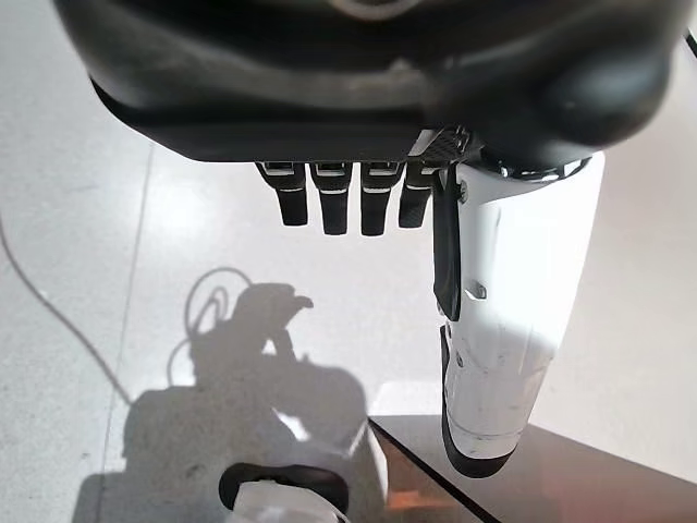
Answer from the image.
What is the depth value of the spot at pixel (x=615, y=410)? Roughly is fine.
0.71 metres
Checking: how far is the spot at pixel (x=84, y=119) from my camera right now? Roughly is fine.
0.58 metres
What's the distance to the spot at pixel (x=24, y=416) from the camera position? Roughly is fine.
0.45 metres
